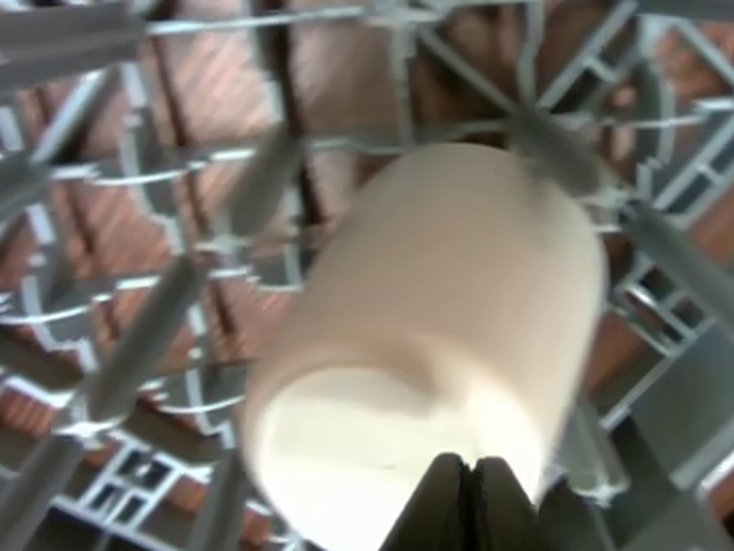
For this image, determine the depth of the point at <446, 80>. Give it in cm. approx. 20.2 cm
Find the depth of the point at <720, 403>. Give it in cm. approx. 20.0 cm
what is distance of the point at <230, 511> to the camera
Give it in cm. approx. 22.4 cm
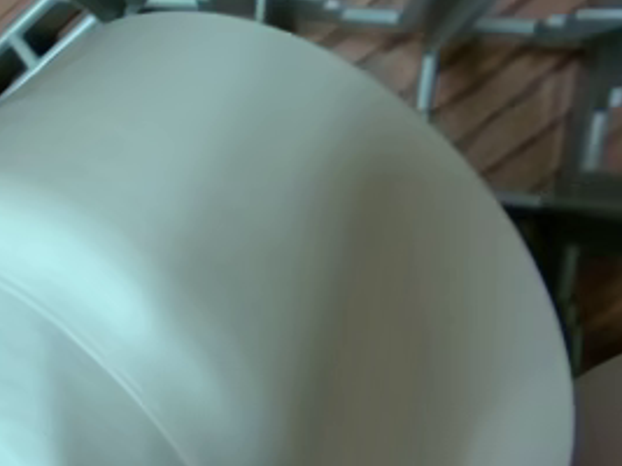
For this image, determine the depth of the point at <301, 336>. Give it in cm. approx. 9.1 cm
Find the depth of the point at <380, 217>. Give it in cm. approx. 10.1 cm
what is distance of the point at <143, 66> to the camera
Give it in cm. approx. 10.6 cm
